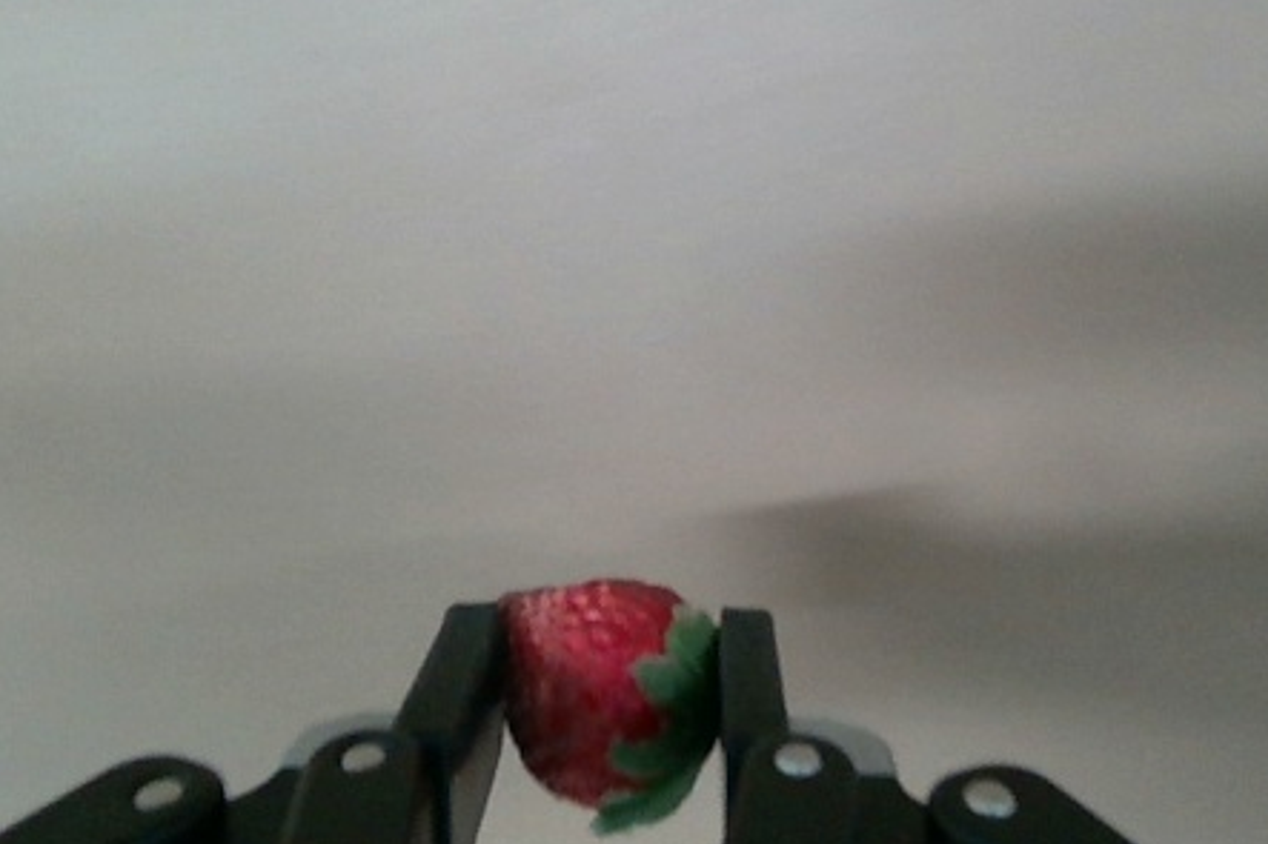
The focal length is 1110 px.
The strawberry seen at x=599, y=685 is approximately 3 centimetres in width.
